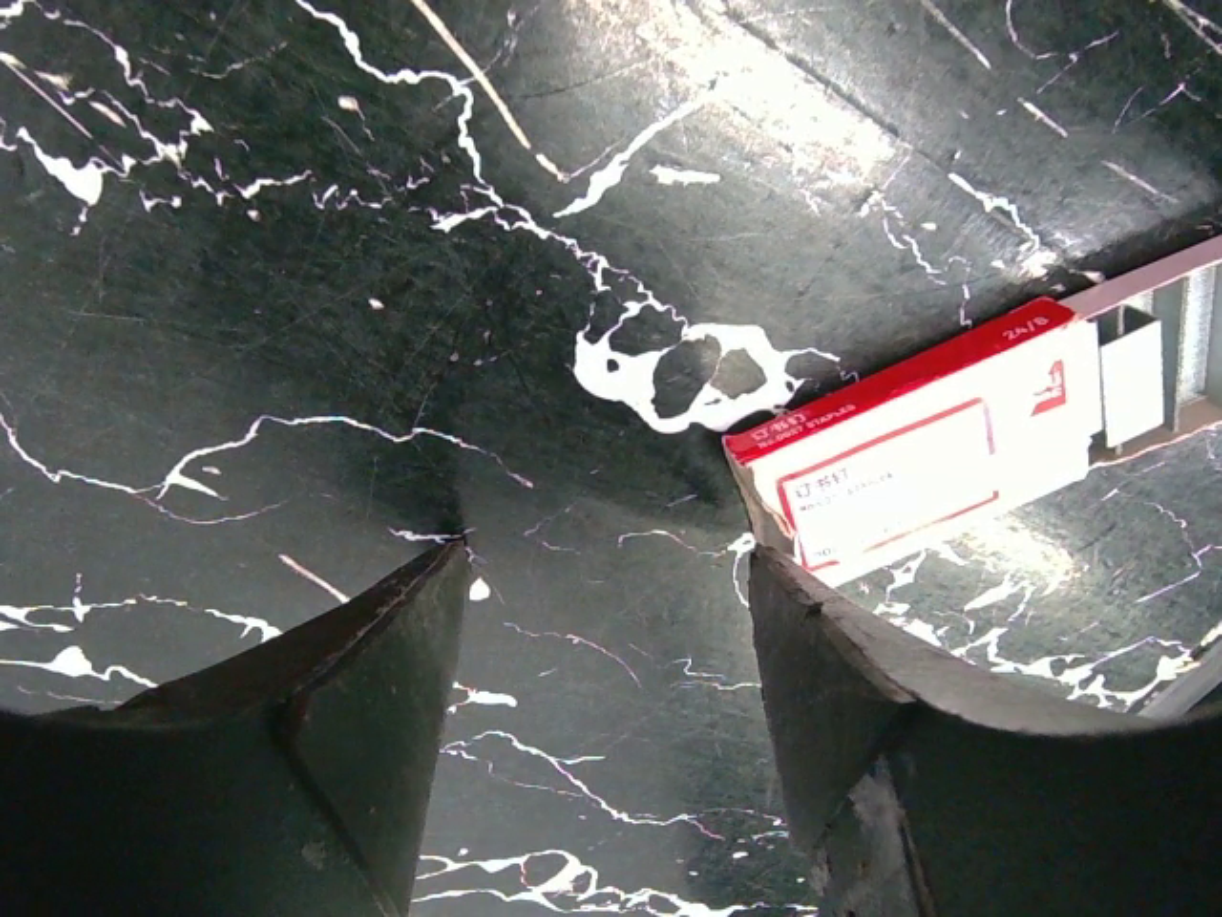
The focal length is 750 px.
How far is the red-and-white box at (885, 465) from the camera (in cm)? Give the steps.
Real size ≈ 7.1 cm
Edge pixels: (753, 524), (1099, 372)
Size in the image = √((1099 - 753)² + (524 - 372)²) = 378 px
Distance = focal length · real size / size in the image = 750 · 7.1 / 378 = 14.1 cm
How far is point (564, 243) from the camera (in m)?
0.123
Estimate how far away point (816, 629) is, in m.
0.102
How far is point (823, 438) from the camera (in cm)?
13.7
